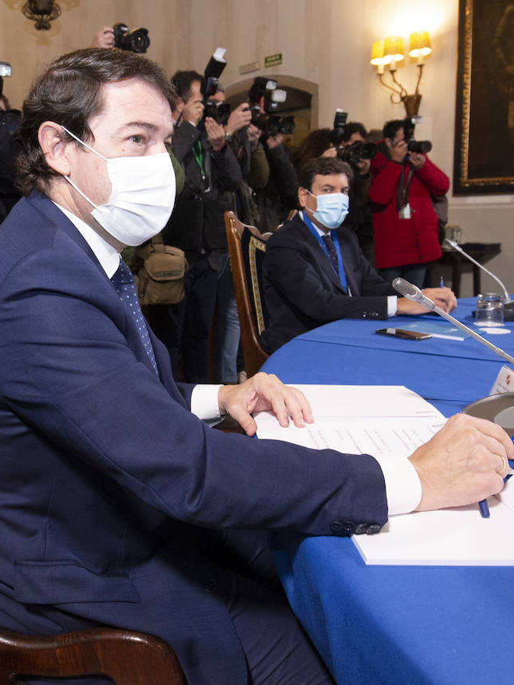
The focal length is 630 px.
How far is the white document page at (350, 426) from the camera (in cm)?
95.5
